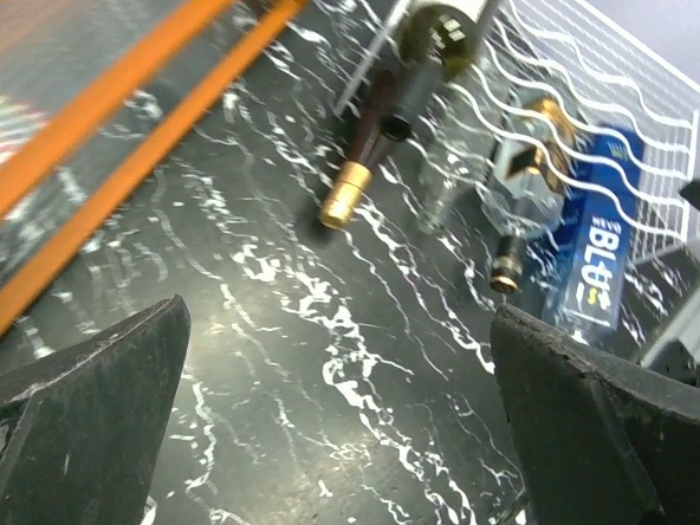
1. Would turning the camera to the left make the rack seen at (23, 91) drift toward the edge of the frame?
A: no B: yes
A: no
2. If the robot turns its camera a little to the left, does the rack seen at (23, 91) move toward the middle of the view?
A: no B: yes
B: yes
